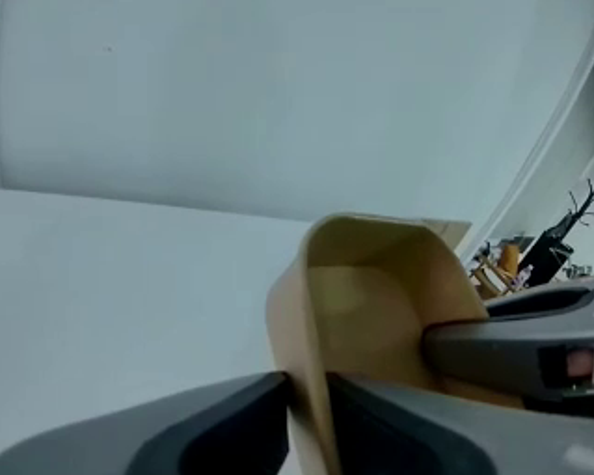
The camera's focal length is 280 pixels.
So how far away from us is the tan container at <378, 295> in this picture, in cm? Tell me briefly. Approximately 15.0 cm.
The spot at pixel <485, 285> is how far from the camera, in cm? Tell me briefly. Depth: 153.0 cm.
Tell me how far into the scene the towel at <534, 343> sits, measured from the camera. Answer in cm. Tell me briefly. I can't find the towel in this picture.
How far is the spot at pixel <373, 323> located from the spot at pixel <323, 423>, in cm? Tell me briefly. 6.8 cm
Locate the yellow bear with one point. This image doesn't seem to have a yellow bear in it.
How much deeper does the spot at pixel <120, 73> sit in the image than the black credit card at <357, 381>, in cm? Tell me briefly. I don't see a black credit card.
